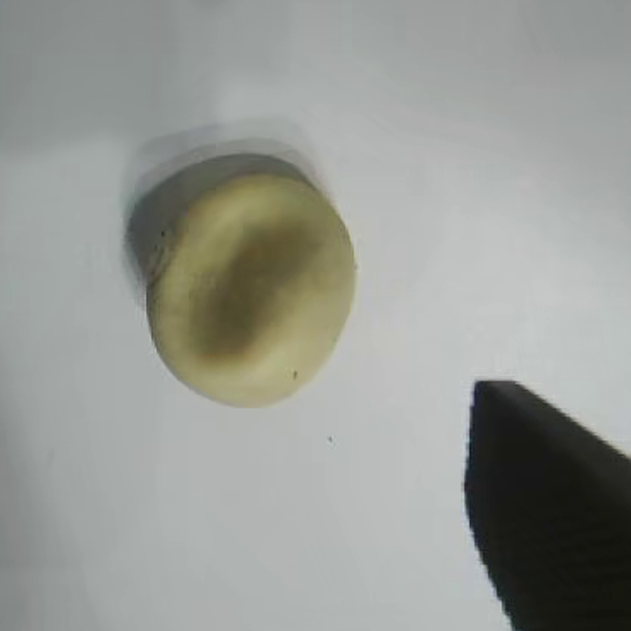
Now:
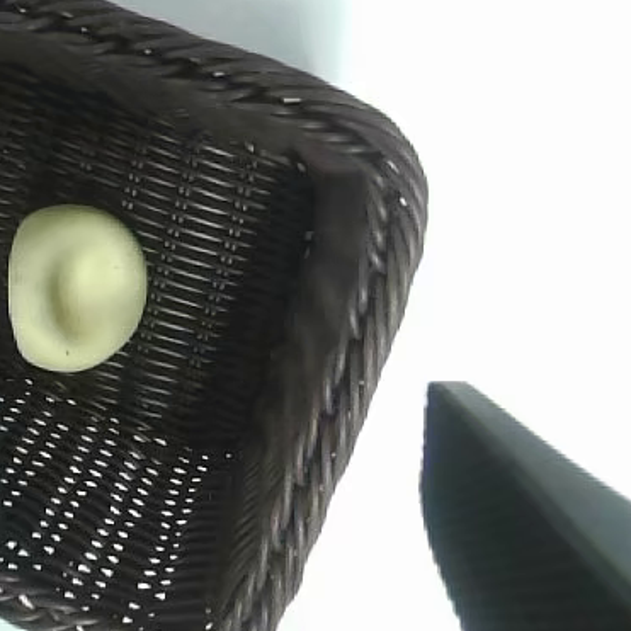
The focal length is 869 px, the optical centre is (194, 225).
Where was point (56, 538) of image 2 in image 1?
out of view
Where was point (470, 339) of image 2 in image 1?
out of view
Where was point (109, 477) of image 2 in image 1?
out of view
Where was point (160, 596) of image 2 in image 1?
out of view
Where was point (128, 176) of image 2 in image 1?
out of view
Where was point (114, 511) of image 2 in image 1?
out of view
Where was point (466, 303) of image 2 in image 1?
out of view
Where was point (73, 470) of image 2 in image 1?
out of view
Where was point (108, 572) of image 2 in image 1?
out of view
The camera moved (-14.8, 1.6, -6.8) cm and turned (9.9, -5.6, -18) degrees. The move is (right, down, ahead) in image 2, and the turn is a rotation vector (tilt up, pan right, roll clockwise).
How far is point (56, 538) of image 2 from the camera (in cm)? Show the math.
Same point in image 1: out of view, so can't triangulate
Depth by eye ≈ 29.3 cm
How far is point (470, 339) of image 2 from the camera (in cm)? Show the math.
Same point in image 1: out of view, so can't triangulate
Depth by eye ≈ 32.0 cm
